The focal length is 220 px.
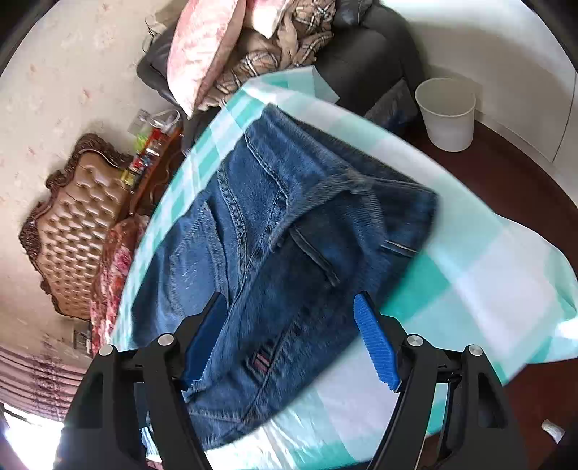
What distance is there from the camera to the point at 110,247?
111.9 cm

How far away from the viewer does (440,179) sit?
0.412ft

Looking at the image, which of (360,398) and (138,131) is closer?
(360,398)

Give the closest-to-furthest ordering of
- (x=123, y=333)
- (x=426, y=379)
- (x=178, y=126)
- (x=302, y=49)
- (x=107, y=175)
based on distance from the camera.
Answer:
(x=426, y=379), (x=302, y=49), (x=123, y=333), (x=178, y=126), (x=107, y=175)

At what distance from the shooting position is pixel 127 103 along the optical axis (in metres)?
0.91

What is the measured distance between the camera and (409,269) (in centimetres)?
12.6

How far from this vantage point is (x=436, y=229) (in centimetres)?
12.1

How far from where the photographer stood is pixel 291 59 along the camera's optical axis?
0.51 metres

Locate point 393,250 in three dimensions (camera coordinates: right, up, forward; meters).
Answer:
(0.063, -0.006, 0.127)

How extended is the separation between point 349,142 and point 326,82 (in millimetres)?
463

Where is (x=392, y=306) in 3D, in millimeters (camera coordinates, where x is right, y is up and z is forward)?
(64, -42, 126)

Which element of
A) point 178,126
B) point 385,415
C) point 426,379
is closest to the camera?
point 426,379

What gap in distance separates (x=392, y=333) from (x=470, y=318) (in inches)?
2.63

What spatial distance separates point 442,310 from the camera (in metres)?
0.10

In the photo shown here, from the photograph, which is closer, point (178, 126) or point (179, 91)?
point (179, 91)

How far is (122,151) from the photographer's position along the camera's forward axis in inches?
43.21

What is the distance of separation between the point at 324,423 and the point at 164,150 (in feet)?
3.88

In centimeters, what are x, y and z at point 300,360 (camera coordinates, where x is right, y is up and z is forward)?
(0.6, -8.8, 14.5)

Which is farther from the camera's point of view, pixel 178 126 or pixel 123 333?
pixel 178 126

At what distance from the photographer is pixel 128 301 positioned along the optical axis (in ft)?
1.77

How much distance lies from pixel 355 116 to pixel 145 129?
4.704 ft

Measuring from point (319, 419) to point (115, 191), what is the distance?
5.541 ft

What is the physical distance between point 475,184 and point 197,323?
35.59 inches
